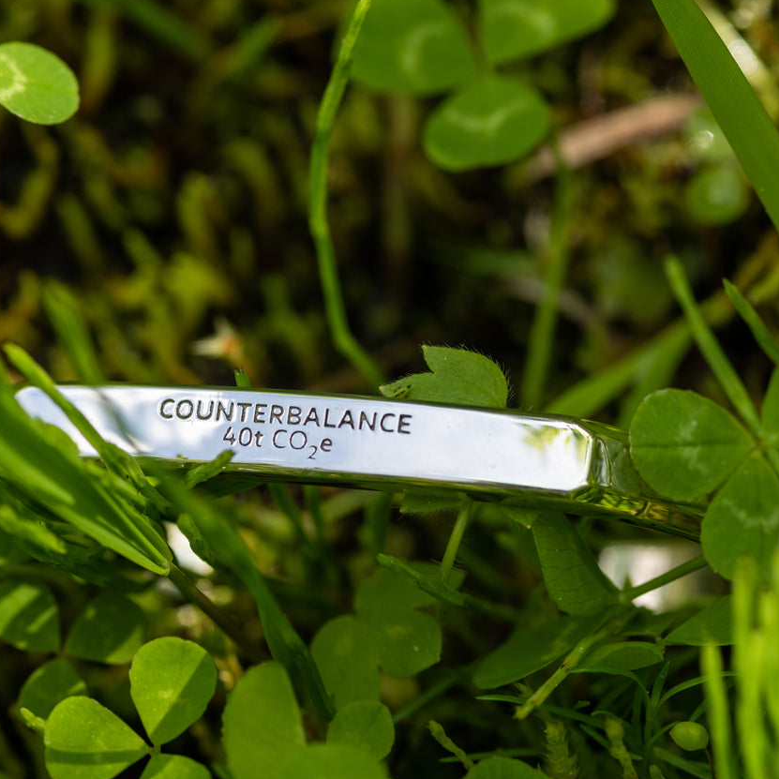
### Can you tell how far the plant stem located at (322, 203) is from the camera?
Close to 111 mm.

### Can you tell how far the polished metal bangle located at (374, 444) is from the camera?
Close to 93 mm.

